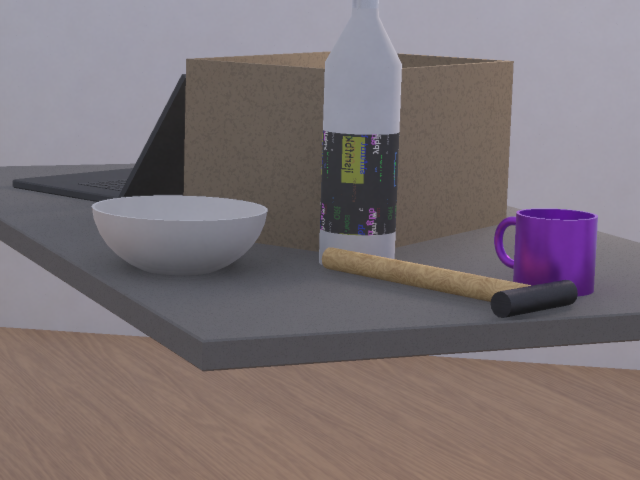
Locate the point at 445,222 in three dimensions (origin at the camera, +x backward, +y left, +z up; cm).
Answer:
(-229.7, -16.1, 2.2)

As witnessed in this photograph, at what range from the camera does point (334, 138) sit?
2027 mm

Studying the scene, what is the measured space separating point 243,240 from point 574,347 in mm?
3319

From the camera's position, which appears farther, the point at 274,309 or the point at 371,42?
the point at 371,42

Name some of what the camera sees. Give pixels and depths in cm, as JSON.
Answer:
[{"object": "mug", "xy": [551, 247], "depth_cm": 190.5}, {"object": "bottle", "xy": [361, 138], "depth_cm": 201.4}]

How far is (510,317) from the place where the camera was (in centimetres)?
179.6

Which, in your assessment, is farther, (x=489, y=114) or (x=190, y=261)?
(x=489, y=114)

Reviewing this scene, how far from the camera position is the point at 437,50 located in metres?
5.093

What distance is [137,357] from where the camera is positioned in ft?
16.713

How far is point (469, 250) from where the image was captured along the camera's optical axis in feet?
7.211

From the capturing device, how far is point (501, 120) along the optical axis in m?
2.393

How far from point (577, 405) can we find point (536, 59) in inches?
39.75

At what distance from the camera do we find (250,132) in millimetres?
2190

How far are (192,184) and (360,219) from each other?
1.004 feet

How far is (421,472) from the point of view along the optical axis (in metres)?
4.048

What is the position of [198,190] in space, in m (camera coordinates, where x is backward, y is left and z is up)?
(-2.246, 0.153, 0.062)

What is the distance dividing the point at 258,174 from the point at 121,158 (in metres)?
3.154
